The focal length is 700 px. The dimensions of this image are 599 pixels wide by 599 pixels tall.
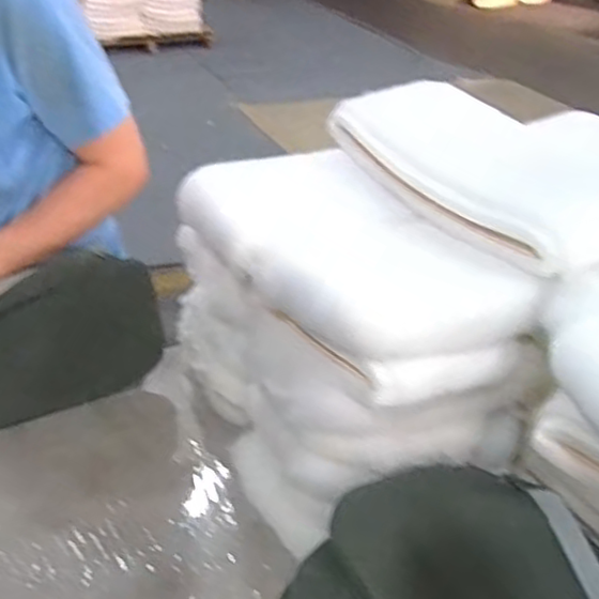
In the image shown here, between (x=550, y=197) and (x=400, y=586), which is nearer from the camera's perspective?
(x=400, y=586)

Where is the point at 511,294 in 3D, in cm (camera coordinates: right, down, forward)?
(21.7, -0.5, 72.0)

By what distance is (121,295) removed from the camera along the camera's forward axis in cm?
101.6

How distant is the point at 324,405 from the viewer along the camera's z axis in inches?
28.40

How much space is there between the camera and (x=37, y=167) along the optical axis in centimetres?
93.3

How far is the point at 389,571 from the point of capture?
65.4 centimetres

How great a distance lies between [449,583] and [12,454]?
24.95 inches

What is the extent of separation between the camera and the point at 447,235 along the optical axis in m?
0.816

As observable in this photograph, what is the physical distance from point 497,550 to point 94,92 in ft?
2.407

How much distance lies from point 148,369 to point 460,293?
1.764 feet

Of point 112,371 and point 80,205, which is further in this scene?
point 112,371

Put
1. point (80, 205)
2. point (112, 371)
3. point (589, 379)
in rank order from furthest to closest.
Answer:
1. point (112, 371)
2. point (80, 205)
3. point (589, 379)

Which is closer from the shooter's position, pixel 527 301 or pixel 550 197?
pixel 527 301

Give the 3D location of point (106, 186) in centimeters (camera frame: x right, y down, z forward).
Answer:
(-26.0, -15.2, 94.2)

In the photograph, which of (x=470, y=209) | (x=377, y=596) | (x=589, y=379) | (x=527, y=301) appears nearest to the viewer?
(x=589, y=379)

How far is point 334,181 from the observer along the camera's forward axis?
90.6 cm

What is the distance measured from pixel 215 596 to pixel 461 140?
0.680 metres

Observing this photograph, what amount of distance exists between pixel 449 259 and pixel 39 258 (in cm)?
54.1

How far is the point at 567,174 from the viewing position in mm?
935

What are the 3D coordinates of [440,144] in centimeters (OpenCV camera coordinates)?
(19.6, -21.5, 98.4)

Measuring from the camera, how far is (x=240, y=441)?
0.938 meters

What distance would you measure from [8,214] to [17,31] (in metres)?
0.250

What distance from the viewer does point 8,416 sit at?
100.4 cm
